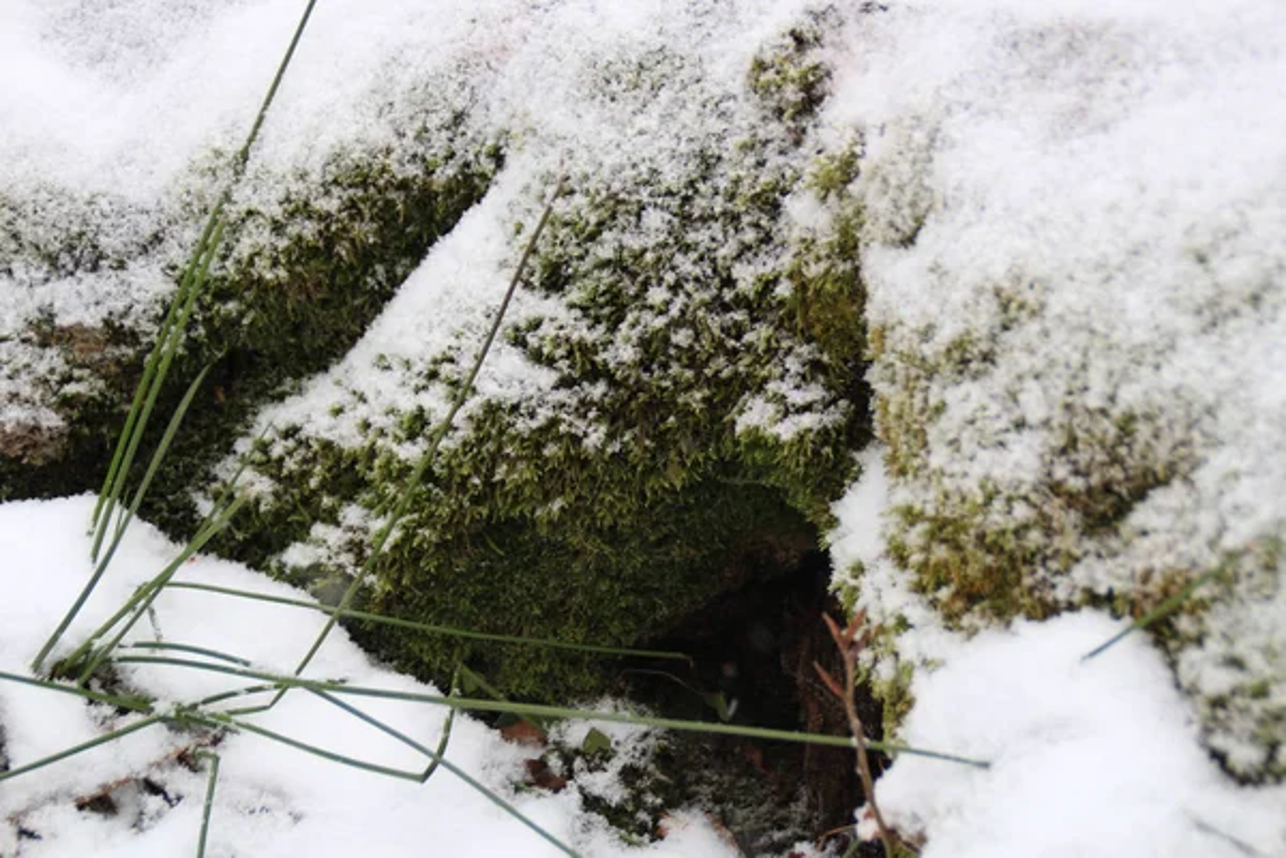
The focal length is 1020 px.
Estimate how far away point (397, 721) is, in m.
0.429
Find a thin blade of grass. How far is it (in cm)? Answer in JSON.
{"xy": [541, 708], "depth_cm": 32.9}
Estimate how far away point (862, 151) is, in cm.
40.4
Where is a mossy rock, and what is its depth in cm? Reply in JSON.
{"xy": [607, 425], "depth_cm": 43.2}
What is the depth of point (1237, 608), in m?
0.292
